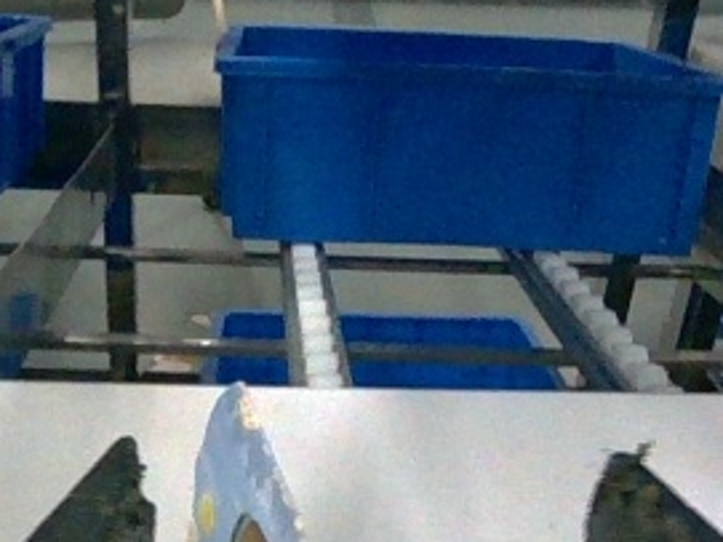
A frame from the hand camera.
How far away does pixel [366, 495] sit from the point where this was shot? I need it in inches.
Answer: 20.5 in
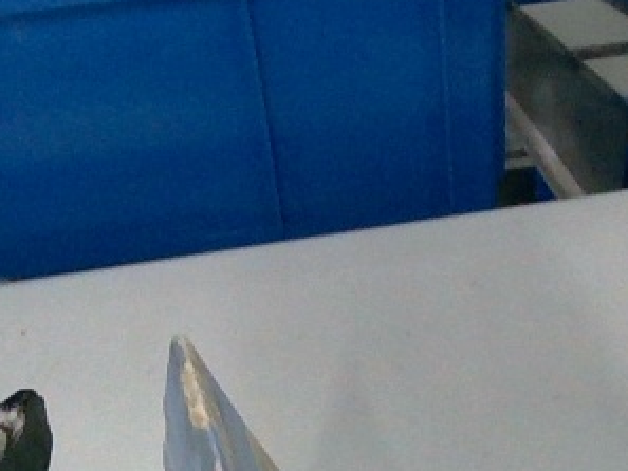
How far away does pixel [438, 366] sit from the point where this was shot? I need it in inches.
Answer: 14.0 in
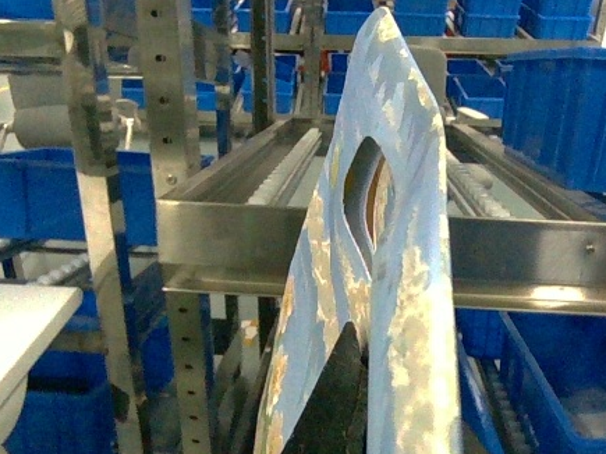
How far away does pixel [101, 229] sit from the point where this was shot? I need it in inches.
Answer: 27.7 in
